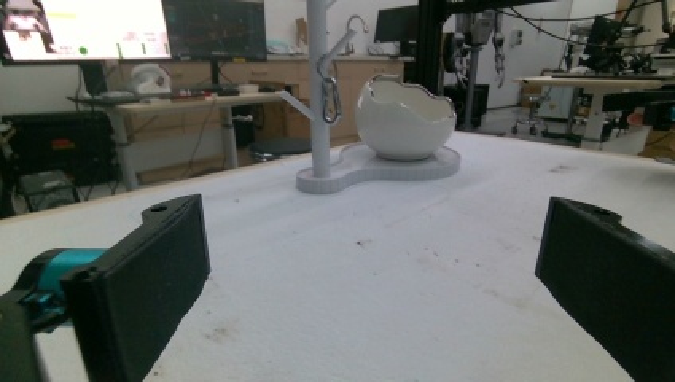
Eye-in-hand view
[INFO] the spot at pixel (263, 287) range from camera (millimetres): 226
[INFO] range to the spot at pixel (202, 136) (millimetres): 1971
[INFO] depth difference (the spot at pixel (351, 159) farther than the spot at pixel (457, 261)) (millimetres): 212
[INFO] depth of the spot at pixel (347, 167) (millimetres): 432
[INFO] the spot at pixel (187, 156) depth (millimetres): 1945
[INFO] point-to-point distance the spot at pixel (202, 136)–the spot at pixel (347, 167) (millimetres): 1750
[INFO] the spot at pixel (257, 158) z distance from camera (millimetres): 1400
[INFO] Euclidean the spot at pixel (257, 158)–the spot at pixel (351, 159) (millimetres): 1000
